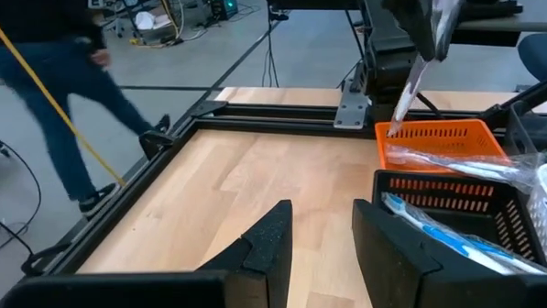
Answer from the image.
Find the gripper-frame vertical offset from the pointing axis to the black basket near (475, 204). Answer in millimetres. It's 117 millimetres down in the gripper's frame.
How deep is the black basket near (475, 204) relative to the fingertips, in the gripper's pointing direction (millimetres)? 215 millimetres or so.
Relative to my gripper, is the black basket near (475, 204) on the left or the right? The answer is right.
